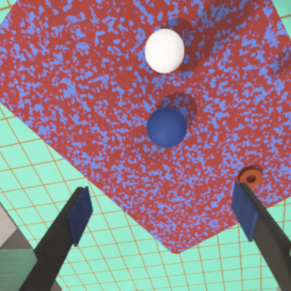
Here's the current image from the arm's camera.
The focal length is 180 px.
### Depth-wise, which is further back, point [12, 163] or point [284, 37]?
Point [12, 163] is the more distant one.

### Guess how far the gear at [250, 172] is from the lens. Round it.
I'd say 9 inches.

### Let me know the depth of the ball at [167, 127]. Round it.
Approximately 7 inches.

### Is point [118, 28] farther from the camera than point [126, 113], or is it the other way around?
Point [126, 113], I'd say.

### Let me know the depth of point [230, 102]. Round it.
It's 8 inches away.

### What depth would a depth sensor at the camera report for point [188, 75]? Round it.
That's 8 inches.

